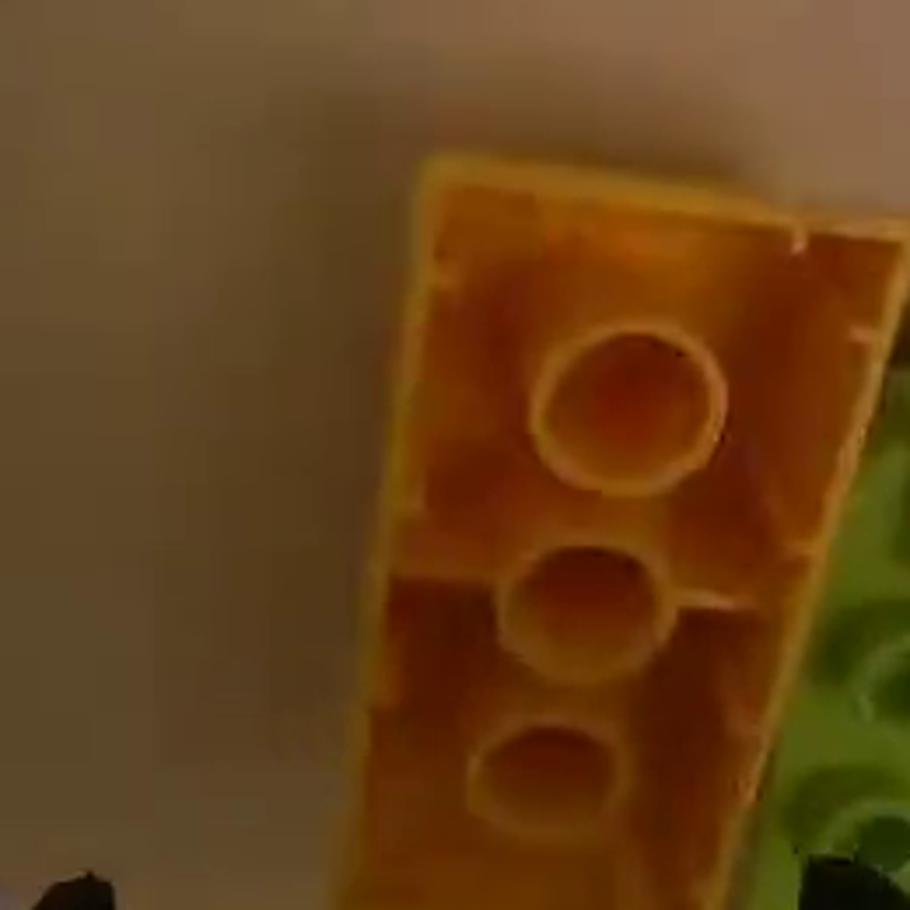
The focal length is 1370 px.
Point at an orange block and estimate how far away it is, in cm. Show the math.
Location: (638, 379)
Edges: (378, 537), (812, 591)
Span in pixels = sqrt((812 - 378)^2 + (591 - 537)^2) = 437 px
Real span ≈ 3.0 cm
Distance = focal length * real span / span in pixels = 1370 * 3.0 / 437 = 9.4 cm
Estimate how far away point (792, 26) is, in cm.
10.3
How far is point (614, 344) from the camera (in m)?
0.095
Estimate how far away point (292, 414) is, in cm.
11.7
